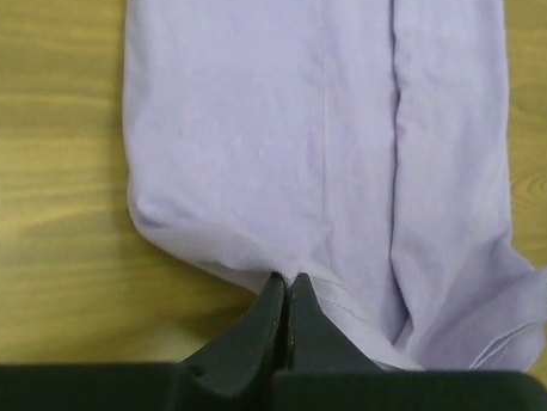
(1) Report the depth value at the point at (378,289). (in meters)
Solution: 0.250
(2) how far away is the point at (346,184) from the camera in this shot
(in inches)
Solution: 9.9
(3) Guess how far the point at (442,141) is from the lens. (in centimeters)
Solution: 28.8
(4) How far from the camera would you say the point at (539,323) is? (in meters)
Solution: 0.216
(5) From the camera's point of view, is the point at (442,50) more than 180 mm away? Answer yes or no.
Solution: yes
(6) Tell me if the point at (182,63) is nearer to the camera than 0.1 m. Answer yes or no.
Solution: no
